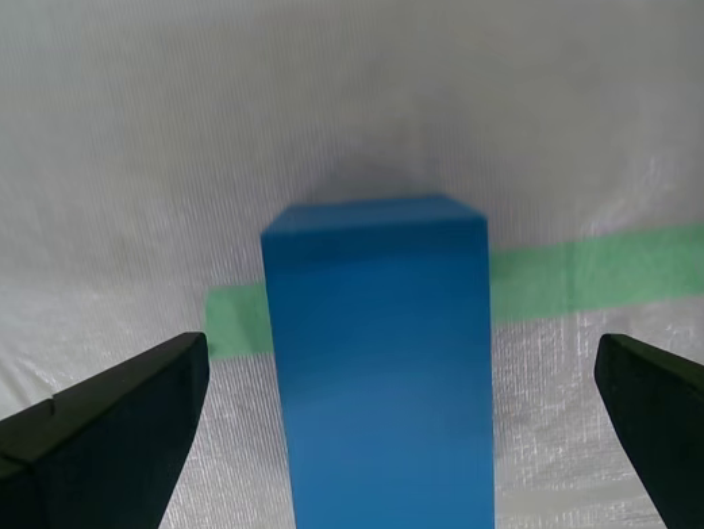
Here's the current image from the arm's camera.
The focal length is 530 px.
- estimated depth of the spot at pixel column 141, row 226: 5.2 in.
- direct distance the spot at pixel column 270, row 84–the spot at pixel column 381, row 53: 1.1 in.
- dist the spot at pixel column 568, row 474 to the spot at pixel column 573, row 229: 2.7 in.
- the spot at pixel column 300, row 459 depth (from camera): 4.0 in.
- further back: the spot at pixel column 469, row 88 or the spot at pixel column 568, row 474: The spot at pixel column 568, row 474.
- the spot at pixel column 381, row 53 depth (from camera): 4.8 in.
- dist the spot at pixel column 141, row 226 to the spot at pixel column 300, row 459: 2.7 in.
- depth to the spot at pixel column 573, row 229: 5.2 in.
